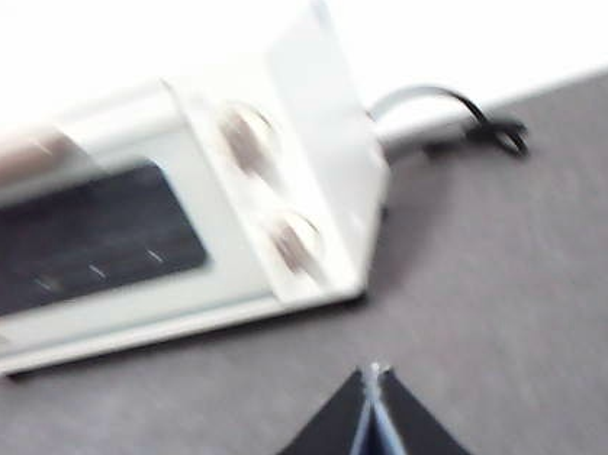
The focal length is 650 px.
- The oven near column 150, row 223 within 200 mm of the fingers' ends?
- No.
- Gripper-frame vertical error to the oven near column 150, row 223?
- Down by 70 mm.
